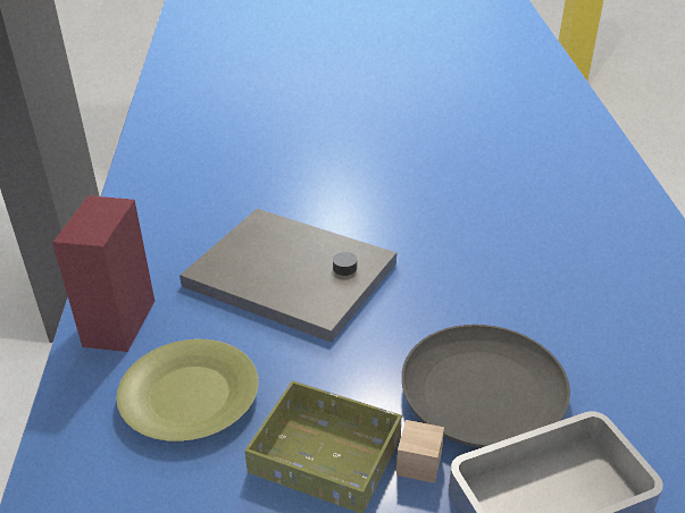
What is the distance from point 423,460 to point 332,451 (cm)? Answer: 9.3cm
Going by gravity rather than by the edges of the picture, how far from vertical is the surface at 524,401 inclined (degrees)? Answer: 90°
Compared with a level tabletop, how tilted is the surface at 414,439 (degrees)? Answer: 0°
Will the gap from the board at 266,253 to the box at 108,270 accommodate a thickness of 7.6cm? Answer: no
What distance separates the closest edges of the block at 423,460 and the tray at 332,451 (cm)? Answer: 0.7cm
